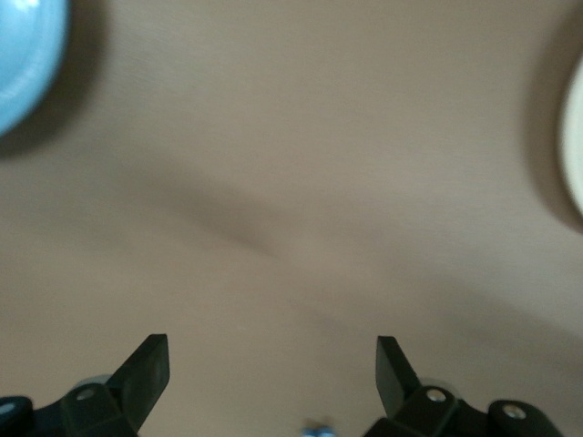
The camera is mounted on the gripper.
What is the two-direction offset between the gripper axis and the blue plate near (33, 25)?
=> Go 0.151 meters left and 0.179 meters up.
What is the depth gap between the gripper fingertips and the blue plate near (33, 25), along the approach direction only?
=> About 0.068 meters.
